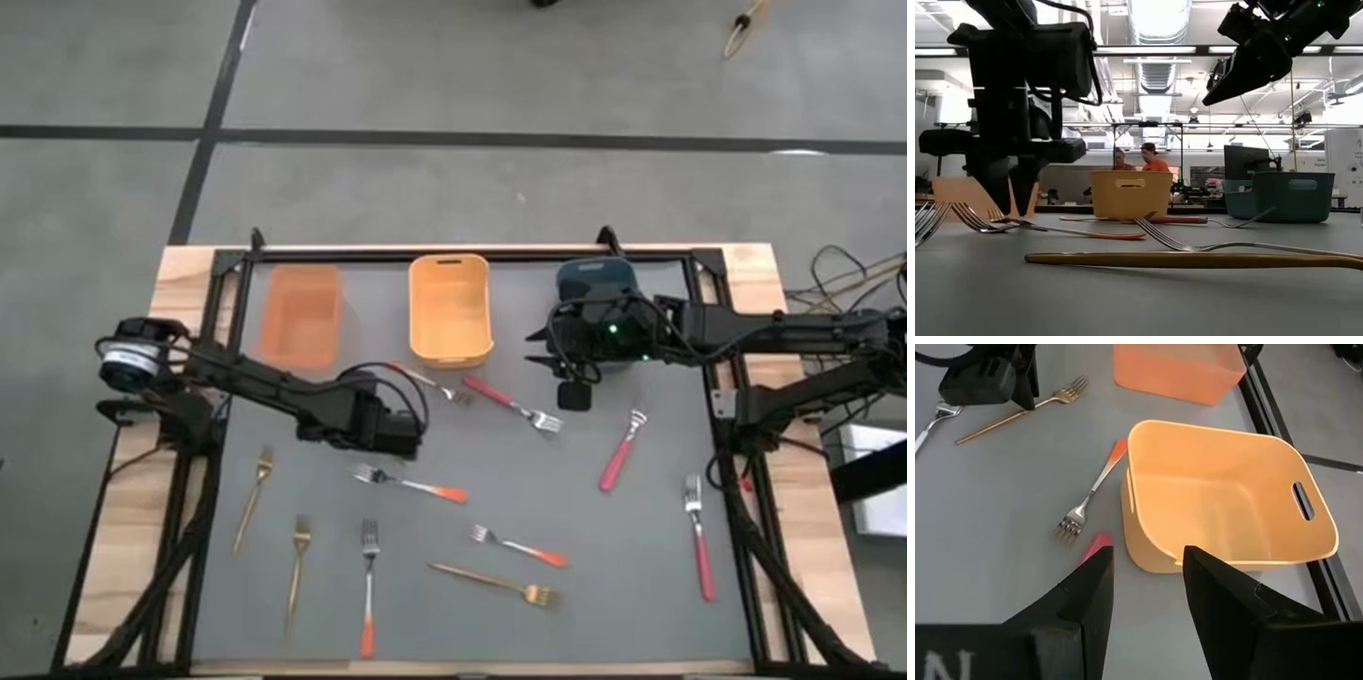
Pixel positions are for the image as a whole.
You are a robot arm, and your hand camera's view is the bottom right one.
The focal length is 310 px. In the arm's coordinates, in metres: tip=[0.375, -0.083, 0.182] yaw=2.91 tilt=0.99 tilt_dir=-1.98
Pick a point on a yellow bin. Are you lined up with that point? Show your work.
Yellow bin: at (1222, 498)
Spot straight below the gripper: (1087, 654)
Offset right in the image ≈ 0.153 m
Offset up in the image ≈ 0.184 m
Image right, in the arm's axes = (cos(yaw), sin(yaw)) = (cos(2.91), sin(2.91)) = (-0.973, 0.230)
Image up, in the arm's axes = (-sin(yaw), cos(yaw)) = (-0.230, -0.973)
Move = offset right × image right + offset up × image up = 0.153 × (-0.973, 0.230) + 0.184 × (-0.230, -0.973) = (-0.191, -0.144) m
New position = tip + move = (0.375, -0.083) + (-0.191, -0.144) = (0.184, -0.227) m
Distance to move = √((-0.191)² + (-0.144)²) = 0.239 m
Lined up (within 0.02 m)? 0.239 ≥ 0.02, so no
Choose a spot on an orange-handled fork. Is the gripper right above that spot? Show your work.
Orange-handled fork: at (1096, 484)
Spot straight below the gripper: (1087, 654)
Offset right in the image ≈ -0.005 m, ignoring height (the point only appears right of the landing spot because of the viewpoint)
Offset up in the image ≈ 0.170 m
Image right, in the arm's axes = (cos(yaw), sin(yaw)) = (cos(2.91), sin(2.91)) = (-0.973, 0.230)
Image up, in the arm's axes = (-sin(yaw), cos(yaw)) = (-0.230, -0.973)
Move = offset right × image right + offset up × image up = -0.005 × (-0.973, 0.230) + 0.170 × (-0.230, -0.973) = (-0.034, -0.167) m
New position = tip + move = (0.375, -0.083) + (-0.034, -0.167) = (0.341, -0.250) m
Distance to move = √((-0.034)² + (-0.167)²) = 0.170 m
Lined up (within 0.02 m)? 0.170 ≥ 0.02, so no
